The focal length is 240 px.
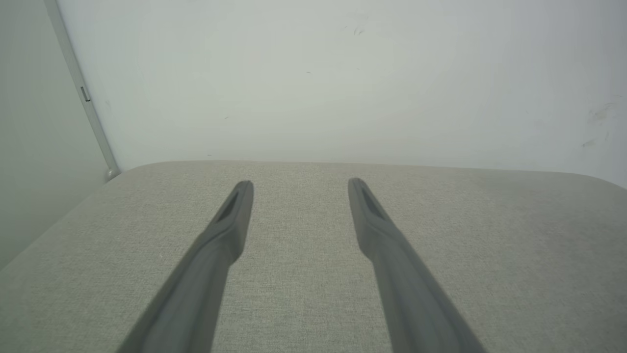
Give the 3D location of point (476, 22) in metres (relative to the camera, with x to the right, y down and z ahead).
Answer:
(0.373, -0.352, 0.524)

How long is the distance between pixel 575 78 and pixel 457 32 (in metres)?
0.374

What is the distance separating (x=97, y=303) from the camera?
22.9cm

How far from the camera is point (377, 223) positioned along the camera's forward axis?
0.258 ft

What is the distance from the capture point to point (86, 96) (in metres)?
0.579

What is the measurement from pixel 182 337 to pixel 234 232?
32 millimetres

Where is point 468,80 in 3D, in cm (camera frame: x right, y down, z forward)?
(39.0, -24.2, 59.1)

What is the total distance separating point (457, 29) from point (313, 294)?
632mm

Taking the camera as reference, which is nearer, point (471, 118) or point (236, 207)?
point (236, 207)

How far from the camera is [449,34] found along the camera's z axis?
53.7cm

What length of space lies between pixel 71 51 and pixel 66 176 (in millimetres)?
296

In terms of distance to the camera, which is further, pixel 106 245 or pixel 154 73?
pixel 154 73

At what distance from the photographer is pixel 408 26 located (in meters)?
0.527

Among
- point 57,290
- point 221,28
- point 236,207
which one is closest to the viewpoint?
point 236,207

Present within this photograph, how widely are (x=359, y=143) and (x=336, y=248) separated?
1.397ft

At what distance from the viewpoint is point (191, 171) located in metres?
0.467

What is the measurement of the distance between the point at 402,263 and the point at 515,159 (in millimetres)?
877

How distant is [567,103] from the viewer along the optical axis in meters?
0.626

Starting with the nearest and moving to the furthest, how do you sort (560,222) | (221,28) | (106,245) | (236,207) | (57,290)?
1. (236,207)
2. (57,290)
3. (106,245)
4. (560,222)
5. (221,28)

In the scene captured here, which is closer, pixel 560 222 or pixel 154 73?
pixel 560 222

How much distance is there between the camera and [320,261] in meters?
0.280

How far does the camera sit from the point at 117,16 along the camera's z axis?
503 mm

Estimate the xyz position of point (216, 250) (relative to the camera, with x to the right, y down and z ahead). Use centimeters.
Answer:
(-2.9, 2.2, 7.3)
